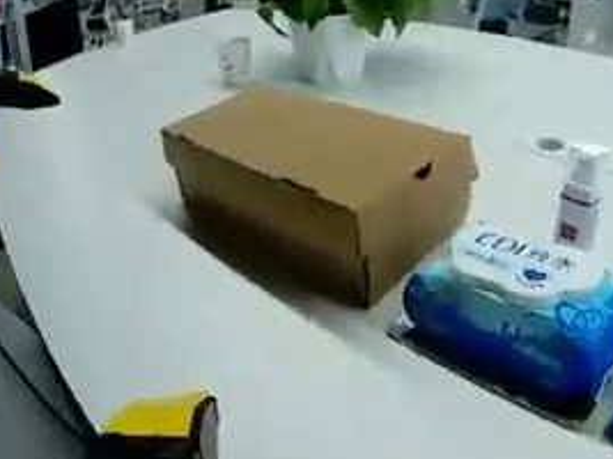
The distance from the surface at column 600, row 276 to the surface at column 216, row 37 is 137cm.
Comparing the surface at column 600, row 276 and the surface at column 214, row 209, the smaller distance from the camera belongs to the surface at column 600, row 276.
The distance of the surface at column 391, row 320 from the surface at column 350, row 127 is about 18cm.
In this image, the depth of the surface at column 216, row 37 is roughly 139cm.
